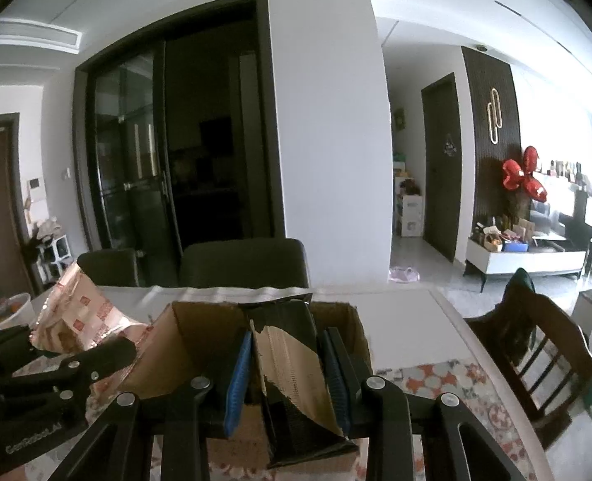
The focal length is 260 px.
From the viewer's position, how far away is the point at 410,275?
1.707 m

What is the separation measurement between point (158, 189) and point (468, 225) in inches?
105.93

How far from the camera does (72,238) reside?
149.0 cm

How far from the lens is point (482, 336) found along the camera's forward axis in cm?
47.4

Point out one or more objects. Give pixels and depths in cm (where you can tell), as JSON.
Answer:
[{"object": "gold panel", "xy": [295, 373], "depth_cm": 9.9}, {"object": "cup-like container", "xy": [14, 311]}, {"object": "box", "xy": [204, 345], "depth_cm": 31.0}, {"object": "wooden chair", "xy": [532, 345]}, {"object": "biscuit packet", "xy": [84, 324], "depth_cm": 10.5}]

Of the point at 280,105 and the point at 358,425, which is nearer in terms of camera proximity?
the point at 358,425

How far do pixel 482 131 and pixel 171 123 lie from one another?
255.3 cm

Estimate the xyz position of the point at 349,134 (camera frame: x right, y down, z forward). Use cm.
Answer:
(27.8, -55.5, 123.1)

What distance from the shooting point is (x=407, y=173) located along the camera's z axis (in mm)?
3612

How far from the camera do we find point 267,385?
94mm

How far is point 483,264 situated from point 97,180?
3196mm

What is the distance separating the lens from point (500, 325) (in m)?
0.469

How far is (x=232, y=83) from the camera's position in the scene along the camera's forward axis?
4.384ft

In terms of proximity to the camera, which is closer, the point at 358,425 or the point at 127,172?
the point at 358,425

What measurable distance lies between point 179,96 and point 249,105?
0.479 m

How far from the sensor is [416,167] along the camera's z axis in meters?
3.331

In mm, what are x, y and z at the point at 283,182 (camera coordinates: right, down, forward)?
(-66, -305, 1320)

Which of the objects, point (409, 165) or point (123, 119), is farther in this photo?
point (409, 165)
